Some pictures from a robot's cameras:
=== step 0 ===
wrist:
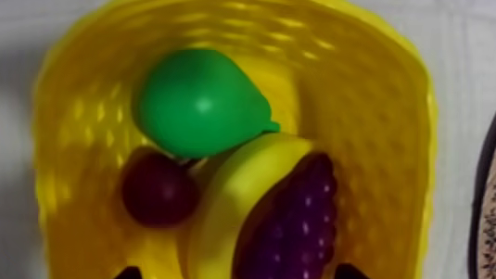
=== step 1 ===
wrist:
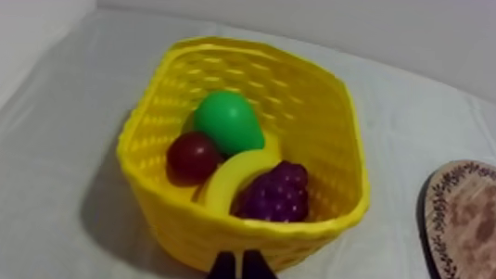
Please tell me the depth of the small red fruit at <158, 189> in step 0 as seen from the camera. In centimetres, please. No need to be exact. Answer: 22
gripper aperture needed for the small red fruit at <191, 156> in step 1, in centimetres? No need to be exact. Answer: 5
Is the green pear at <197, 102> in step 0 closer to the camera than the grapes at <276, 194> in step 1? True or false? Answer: True.
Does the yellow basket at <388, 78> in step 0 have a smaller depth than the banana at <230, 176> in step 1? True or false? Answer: True.
